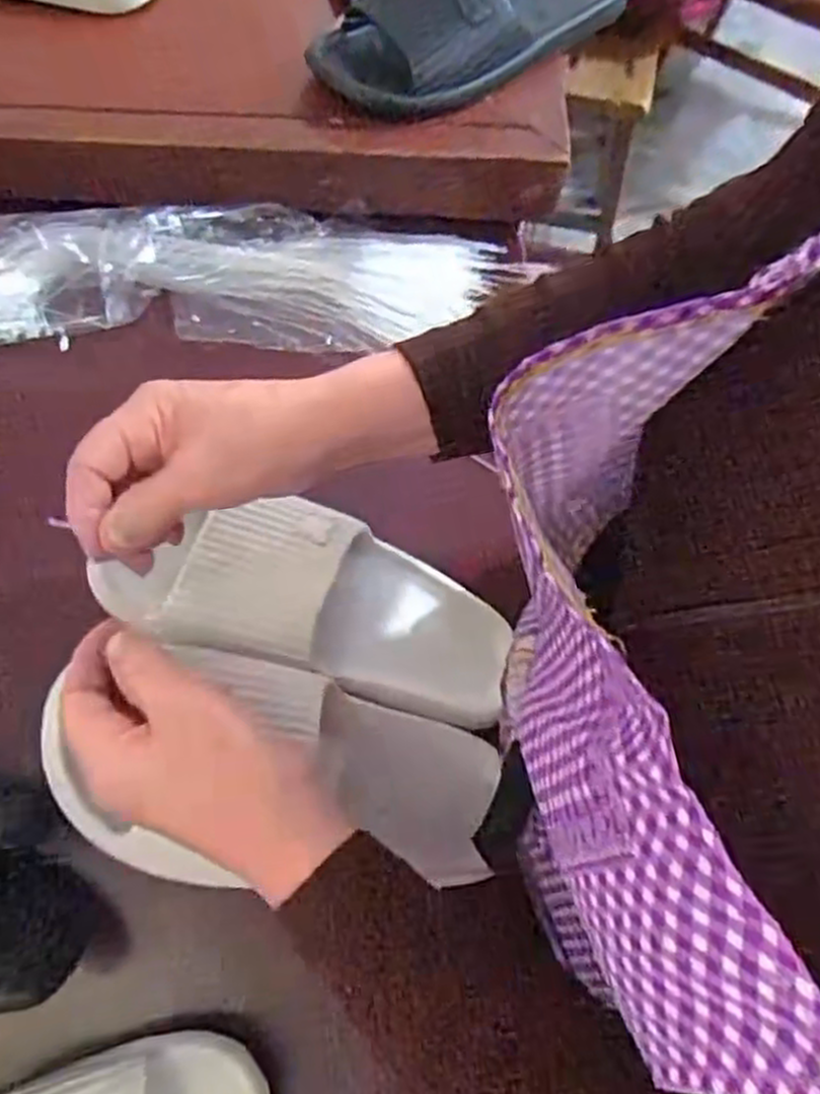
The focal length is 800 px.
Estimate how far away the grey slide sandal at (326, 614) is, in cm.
46.0
